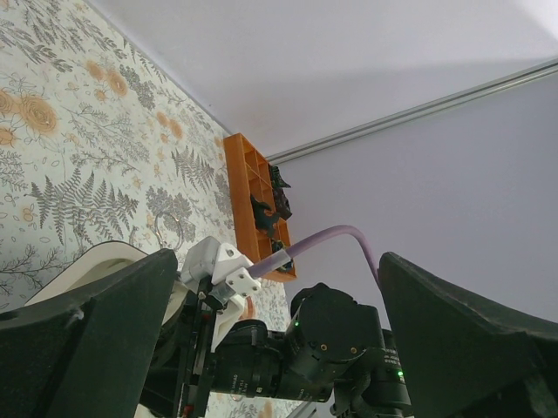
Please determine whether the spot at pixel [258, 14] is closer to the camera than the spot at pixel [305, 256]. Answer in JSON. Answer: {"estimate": true}
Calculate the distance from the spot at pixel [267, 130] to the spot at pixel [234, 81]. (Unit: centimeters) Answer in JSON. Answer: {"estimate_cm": 24.3}
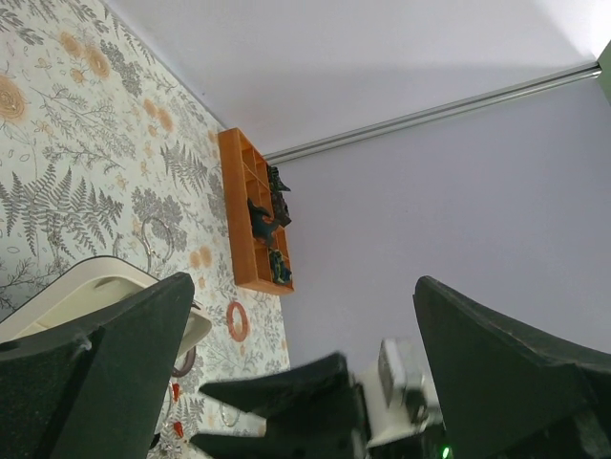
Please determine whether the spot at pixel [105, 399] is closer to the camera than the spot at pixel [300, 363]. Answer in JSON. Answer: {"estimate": true}
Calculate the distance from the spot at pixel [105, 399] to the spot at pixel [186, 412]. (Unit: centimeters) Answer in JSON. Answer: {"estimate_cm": 46.7}
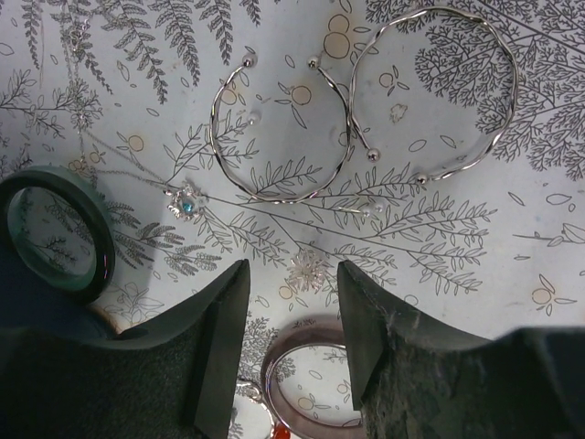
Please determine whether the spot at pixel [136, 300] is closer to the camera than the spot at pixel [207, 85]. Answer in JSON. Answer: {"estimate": false}
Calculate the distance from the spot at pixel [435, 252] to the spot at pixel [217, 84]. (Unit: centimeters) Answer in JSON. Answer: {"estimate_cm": 12.4}
